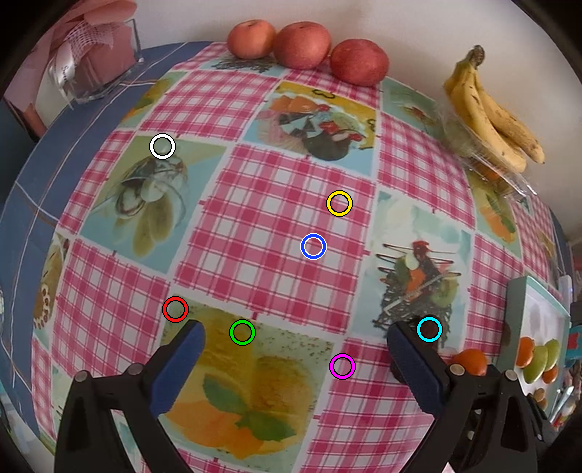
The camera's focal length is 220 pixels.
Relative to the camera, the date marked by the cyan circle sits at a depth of 12.8 cm.
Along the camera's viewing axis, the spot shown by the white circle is 15.9 cm out.
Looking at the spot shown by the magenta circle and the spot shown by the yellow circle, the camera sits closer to the spot shown by the magenta circle.
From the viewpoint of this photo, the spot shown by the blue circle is 15.3 cm away.
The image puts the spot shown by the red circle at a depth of 13.0 cm.
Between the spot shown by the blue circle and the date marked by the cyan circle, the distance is 10.2 cm.
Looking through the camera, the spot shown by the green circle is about 13.2 cm away.
